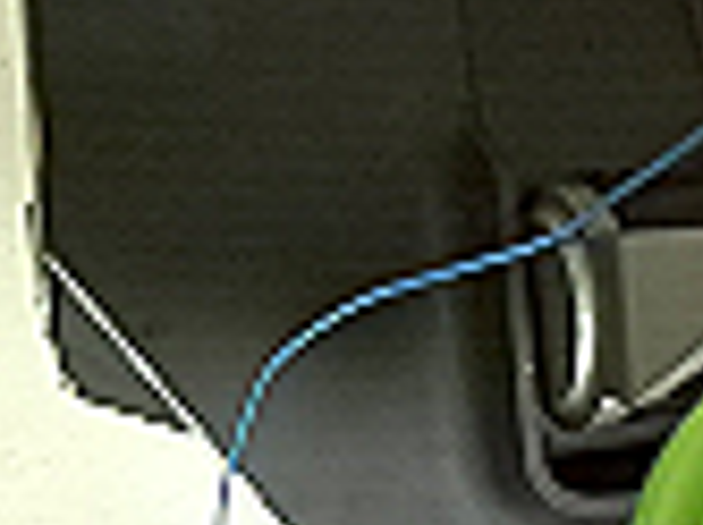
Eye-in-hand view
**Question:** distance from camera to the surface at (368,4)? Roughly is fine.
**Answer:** 42 centimeters

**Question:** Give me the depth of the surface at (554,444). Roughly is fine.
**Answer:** 39 centimeters

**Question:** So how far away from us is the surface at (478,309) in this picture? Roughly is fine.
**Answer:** 39 centimeters

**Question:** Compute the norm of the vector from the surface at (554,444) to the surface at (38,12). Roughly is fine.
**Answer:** 34 centimeters

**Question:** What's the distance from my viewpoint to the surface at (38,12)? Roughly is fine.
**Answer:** 42 centimeters

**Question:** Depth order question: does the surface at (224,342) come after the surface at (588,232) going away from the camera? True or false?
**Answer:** true

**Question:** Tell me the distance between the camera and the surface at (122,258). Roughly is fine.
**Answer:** 40 centimeters

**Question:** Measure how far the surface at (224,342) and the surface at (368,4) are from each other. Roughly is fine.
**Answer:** 20 centimeters

